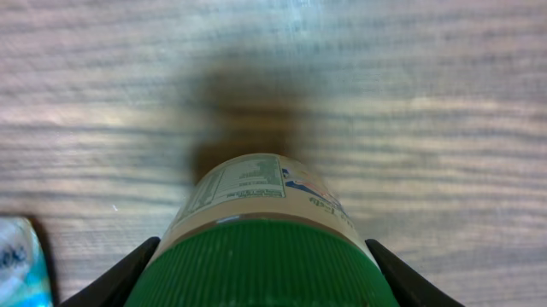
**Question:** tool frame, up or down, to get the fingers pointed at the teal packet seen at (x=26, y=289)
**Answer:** down

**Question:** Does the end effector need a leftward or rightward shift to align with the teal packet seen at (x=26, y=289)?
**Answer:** left

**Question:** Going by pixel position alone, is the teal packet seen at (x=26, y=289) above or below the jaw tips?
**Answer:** below

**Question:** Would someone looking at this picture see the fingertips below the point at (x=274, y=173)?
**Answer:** yes

